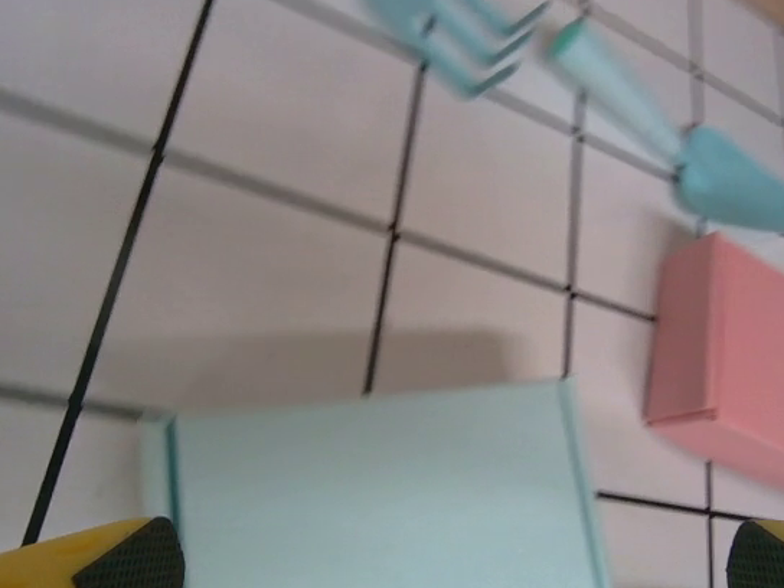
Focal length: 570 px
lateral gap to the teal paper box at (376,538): left by 1.0 in
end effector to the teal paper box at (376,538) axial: 2.6 in
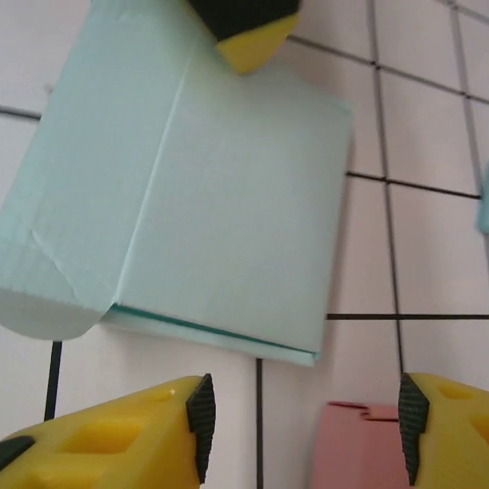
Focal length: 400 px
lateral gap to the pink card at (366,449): right by 1.2 in
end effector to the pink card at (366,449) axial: 2.5 in
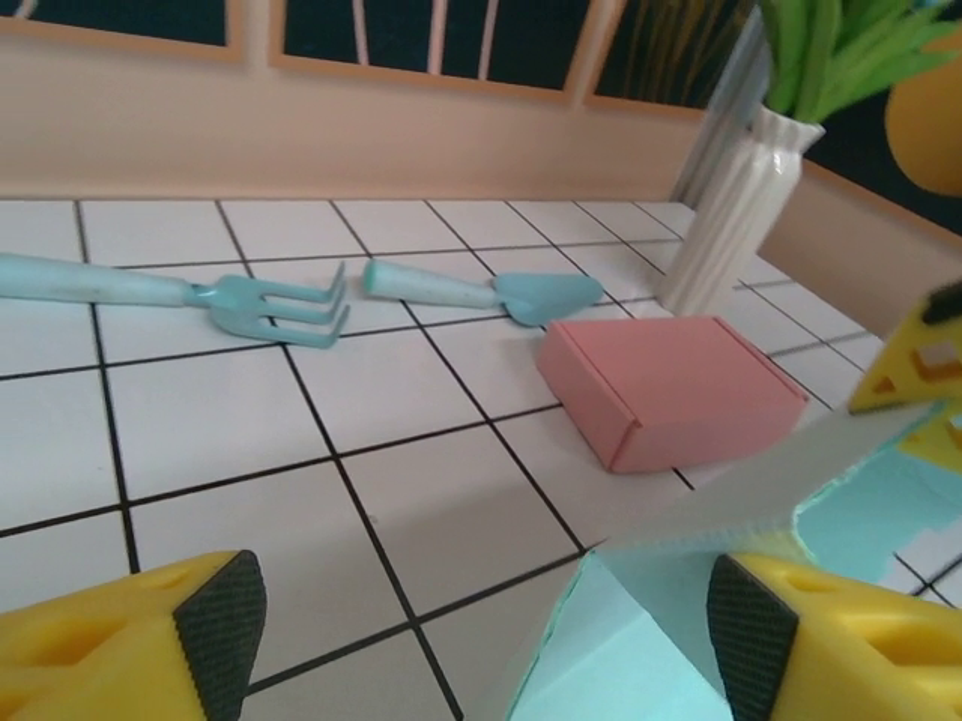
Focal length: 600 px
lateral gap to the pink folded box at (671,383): right by 4.7 in
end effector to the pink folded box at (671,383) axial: 10.3 in
